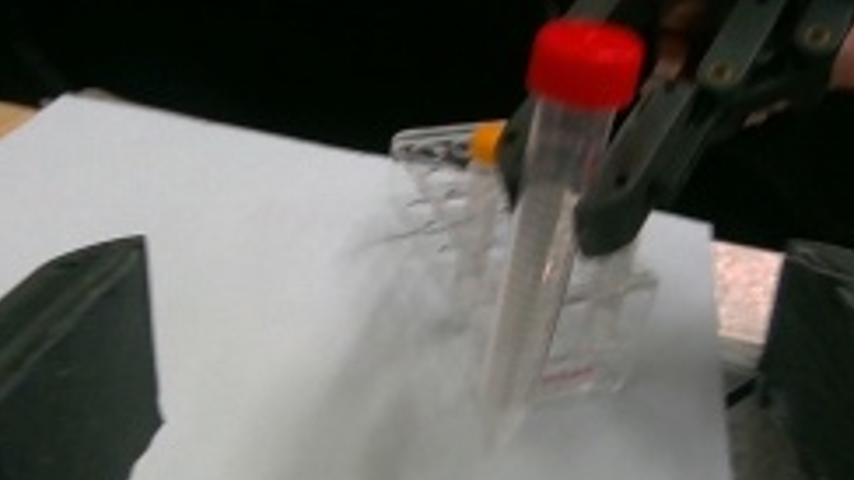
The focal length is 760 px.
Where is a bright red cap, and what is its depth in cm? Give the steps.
Pixel: (586, 50)
Opposite edges: (535, 54), (638, 74)
Size in the image = √((638 − 535)² + (74 − 54)²) = 105 px
Actual size ≈ 2.0 cm
Distance from the camera = focal length × actual size ÷ size in the image = 760 × 2.0 ÷ 105 = 14.5 cm
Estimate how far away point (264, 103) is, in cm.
130.9
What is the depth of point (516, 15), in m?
1.086
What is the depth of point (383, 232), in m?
0.489
